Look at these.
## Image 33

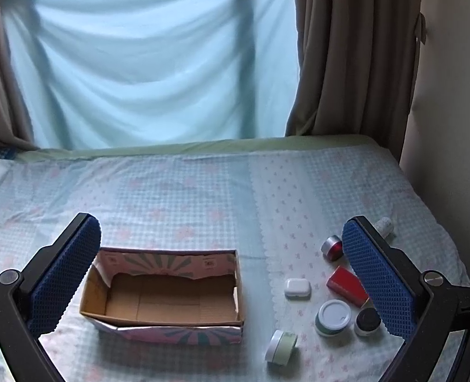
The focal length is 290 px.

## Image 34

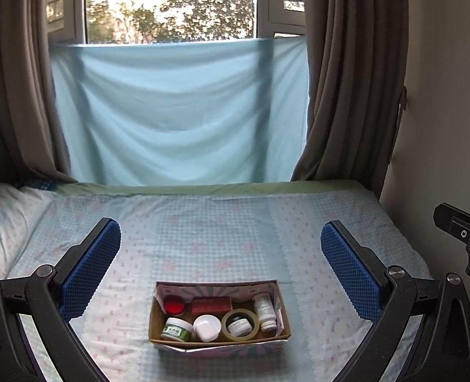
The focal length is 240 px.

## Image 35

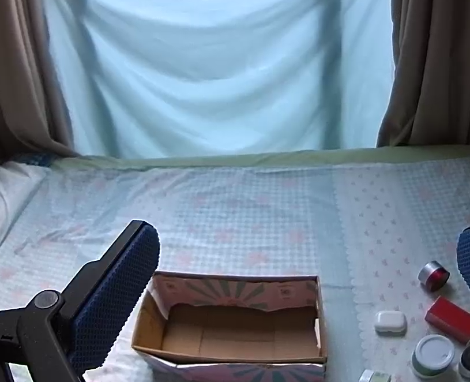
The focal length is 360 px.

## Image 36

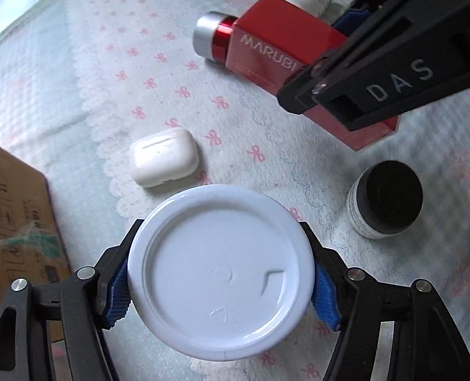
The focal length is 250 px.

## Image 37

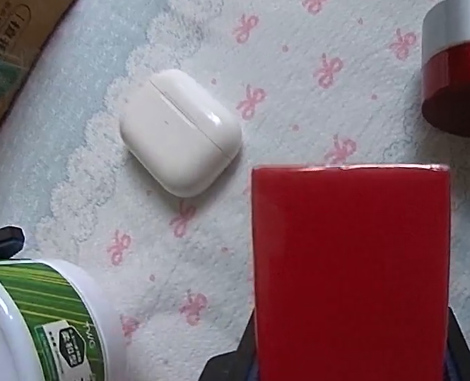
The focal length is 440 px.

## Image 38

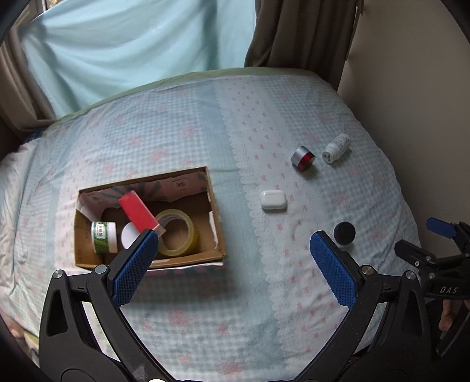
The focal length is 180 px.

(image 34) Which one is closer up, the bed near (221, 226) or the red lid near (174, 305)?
the red lid

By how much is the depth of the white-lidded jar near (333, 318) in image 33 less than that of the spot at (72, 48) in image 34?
11.2 in

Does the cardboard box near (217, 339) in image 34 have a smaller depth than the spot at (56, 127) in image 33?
yes

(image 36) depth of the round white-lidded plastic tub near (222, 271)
roughly 3.4 in

